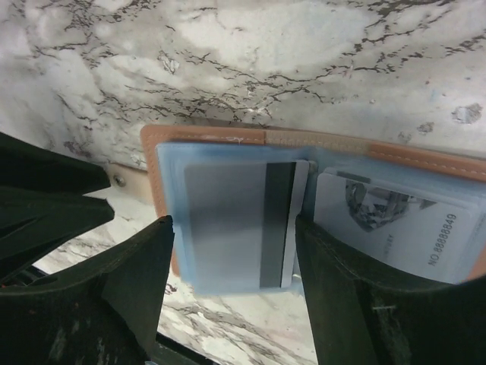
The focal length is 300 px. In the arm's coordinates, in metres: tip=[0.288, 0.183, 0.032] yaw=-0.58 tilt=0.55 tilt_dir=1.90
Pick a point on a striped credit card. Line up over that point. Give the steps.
Striped credit card: at (221, 205)
Going straight down, the gripper lands at: (233, 223)
Offset right in the picture ~ -0.006 m
Offset up in the picture ~ 0.011 m
Picture right, in the arm's axes = (cos(yaw), sin(yaw)) = (cos(-0.58), sin(-0.58)) = (0.836, -0.548)
Picture up, in the arm's axes = (-sin(yaw), cos(yaw)) = (0.548, 0.836)
Move = offset right * picture right + offset up * picture up = -0.006 * (0.836, -0.548) + 0.011 * (0.548, 0.836) = (0.001, 0.012) m
Target = tip + move = (0.288, 0.183) + (0.001, 0.012) = (0.289, 0.195) m
Length of the move = sqrt(0.001**2 + 0.012**2) = 0.012 m
Lined up before the move (within 0.02 m)? 0.012 < 0.02, so yes
